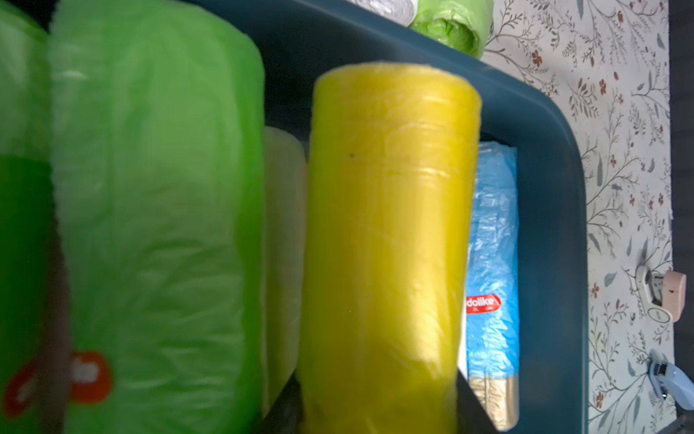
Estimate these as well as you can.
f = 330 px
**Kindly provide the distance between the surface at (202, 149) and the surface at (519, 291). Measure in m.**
Roughly 0.201m.

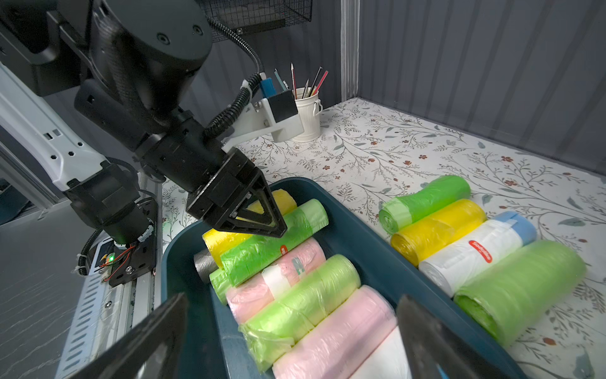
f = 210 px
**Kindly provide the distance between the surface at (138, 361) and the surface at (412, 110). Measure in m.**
Roughly 0.777m.

